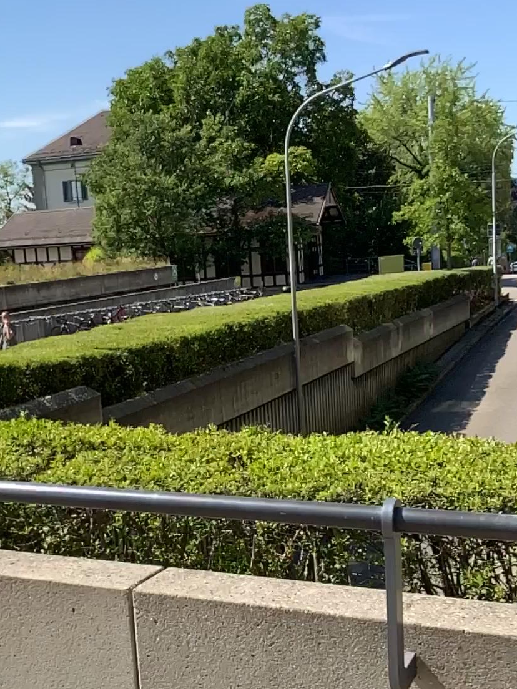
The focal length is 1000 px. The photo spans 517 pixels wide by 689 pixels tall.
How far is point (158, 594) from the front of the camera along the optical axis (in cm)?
230

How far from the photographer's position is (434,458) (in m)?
3.31

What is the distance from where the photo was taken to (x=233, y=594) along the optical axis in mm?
2223

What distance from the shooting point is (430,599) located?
2.07 metres
